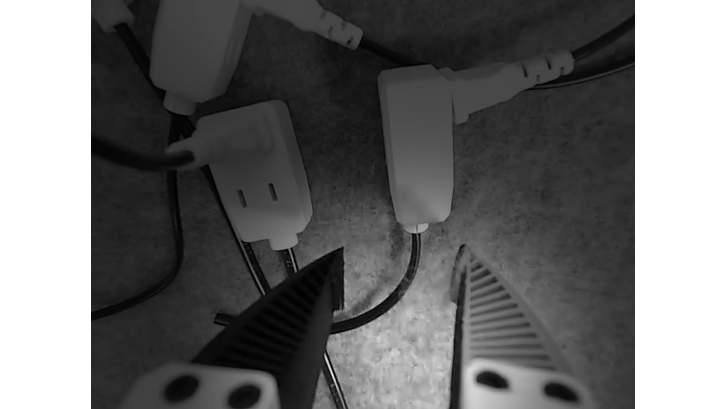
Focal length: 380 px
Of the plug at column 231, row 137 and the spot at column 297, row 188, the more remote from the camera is the spot at column 297, row 188.
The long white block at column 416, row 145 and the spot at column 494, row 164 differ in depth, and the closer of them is the long white block at column 416, row 145.
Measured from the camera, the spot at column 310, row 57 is 14.0 cm away.
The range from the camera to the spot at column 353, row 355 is 18.2 cm.
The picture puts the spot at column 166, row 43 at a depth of 11.3 cm.
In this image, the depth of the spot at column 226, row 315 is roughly 17.9 cm.
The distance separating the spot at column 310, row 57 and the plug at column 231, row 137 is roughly 4.8 cm.
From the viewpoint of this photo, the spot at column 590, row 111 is 13.9 cm away.
